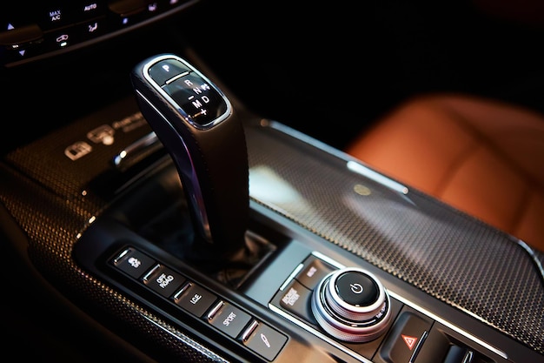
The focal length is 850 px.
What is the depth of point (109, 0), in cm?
59.7
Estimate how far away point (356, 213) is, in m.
0.618
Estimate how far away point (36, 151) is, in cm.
61.6
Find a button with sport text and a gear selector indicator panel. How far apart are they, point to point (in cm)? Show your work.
Button with sport text: pixel (228, 319), depth ≈ 52.4 cm
Gear selector indicator panel: pixel (189, 91), depth ≈ 51.1 cm
Difference in the image plane ≈ 14.0 cm
Depth difference = 52.4 - 51.1 = 1.3 cm
Distance = √(difference in the image plane² + depth difference²) = √(14.0² + 1.3²) = 14.1 cm
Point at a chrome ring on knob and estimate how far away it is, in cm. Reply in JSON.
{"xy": [349, 312], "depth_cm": 51.3}
